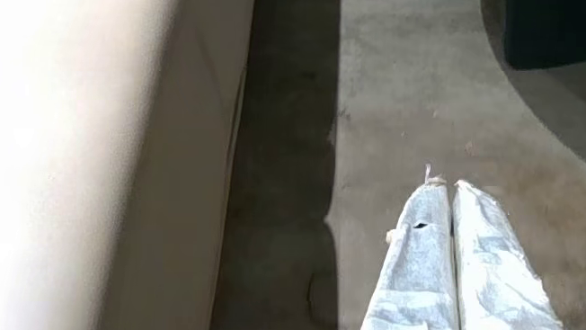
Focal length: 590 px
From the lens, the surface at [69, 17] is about 0.492 m away.
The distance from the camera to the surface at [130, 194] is 0.403 m.
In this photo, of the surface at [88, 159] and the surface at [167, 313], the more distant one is the surface at [167, 313].
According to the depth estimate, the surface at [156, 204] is 0.455 m from the camera.
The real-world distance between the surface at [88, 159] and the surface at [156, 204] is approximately 0.068 m.
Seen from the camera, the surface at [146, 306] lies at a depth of 0.427 m.
